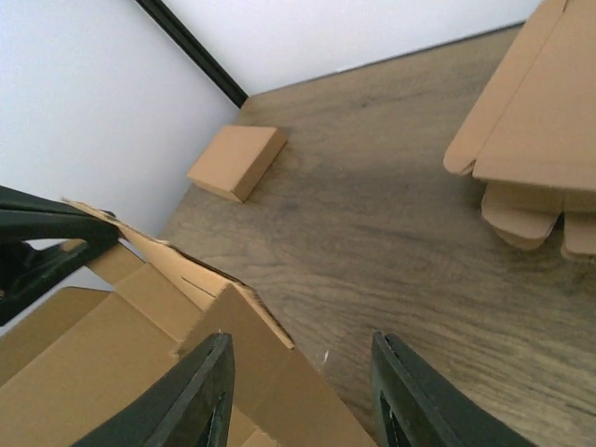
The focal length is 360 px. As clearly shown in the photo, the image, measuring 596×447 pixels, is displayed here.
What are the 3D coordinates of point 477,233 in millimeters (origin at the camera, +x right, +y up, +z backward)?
(163, -9, -325)

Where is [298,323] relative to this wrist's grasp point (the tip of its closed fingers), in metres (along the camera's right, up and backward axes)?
(0.001, -0.074, -0.299)

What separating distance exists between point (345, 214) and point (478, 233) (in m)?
0.158

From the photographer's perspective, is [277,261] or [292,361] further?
[277,261]

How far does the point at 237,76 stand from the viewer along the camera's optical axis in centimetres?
84.5

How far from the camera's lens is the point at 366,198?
434mm

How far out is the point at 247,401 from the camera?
124 mm

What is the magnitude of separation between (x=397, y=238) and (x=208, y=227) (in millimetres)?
362

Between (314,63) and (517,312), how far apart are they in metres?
0.583

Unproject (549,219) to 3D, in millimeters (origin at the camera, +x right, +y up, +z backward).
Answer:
(196, 3, -277)

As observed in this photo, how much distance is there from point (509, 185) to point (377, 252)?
137mm

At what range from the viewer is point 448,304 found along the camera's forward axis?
0.307 meters

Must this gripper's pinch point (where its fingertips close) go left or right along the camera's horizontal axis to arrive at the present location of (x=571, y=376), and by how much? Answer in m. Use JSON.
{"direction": "right", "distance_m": 0.177}

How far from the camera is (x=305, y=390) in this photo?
14.1 centimetres

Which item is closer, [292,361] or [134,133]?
[292,361]

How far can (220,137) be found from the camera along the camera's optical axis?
731mm

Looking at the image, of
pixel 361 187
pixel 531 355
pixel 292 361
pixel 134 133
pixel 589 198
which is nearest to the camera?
pixel 292 361

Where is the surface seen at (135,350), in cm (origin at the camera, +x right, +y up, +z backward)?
(-11.0, -8.7, -24.6)

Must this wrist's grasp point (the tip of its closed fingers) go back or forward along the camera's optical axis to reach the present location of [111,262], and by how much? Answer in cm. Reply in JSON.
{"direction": "forward", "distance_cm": 12.1}

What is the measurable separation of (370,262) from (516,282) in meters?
0.137

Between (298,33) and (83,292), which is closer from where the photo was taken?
(83,292)

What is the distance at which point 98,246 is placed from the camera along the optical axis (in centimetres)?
20.0

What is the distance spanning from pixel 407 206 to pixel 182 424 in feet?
1.181

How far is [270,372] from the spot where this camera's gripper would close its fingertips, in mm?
41

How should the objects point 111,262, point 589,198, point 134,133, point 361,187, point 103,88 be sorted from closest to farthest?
point 111,262 < point 589,198 < point 361,187 < point 103,88 < point 134,133

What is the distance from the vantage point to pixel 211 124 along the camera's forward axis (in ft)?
2.845

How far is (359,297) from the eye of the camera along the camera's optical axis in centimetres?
36.5
